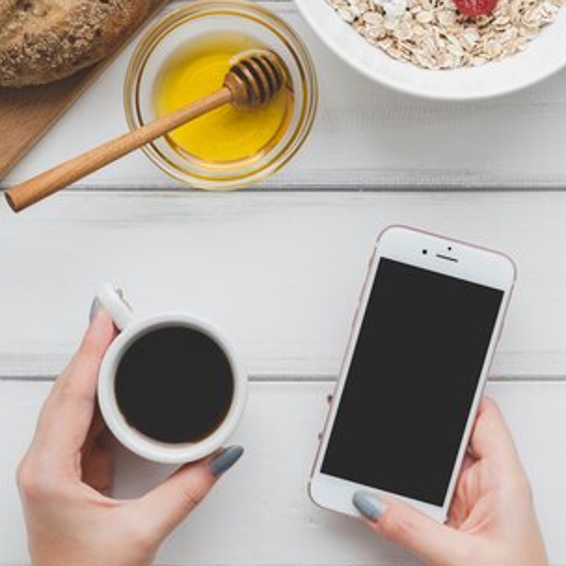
Prompt: What's the overall length of the wooden honey dipper (centimeters)?
Response: Roughly 14.5 cm.

Prompt: What's the overall length of the white phone frame (centimeters)?
Response: Roughly 14.0 cm.

Prompt: What's the overall length of the smartphone (centimeters)?
Response: Roughly 13.9 cm.

Prompt: Determine the physical width of the white phone frame. Report lengths in centimeters.
Response: Something like 6.8 cm.

Prompt: Is the white coffee cup's width under 9 cm?
Response: yes

Prompt: Please give distance of the white coffee cup at 112,365 from the wooden honey dipper at 237,92. Report lengths in centimeters.
Response: Close to 14.4 cm.

Prompt: 10 cm: is the smartphone wider than that?
Response: no

Prompt: Checking: how far is the white phone frame from my camera right now (centimeters)?
Response: That's 74.8 cm.

